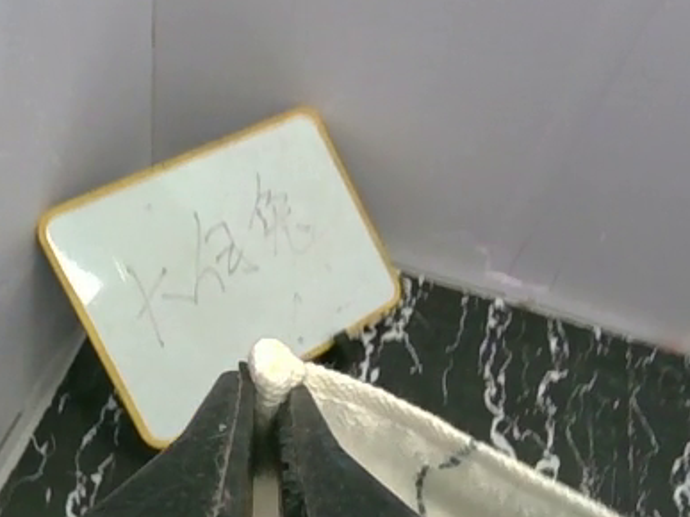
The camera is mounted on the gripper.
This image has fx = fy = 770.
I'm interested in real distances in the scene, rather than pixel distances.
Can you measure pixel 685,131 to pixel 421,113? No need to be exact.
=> 23 centimeters
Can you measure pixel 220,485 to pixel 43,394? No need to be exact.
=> 61 centimeters
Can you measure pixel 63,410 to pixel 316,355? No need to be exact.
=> 23 centimeters
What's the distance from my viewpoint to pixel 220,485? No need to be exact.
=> 9 centimeters
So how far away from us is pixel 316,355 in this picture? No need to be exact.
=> 72 centimeters
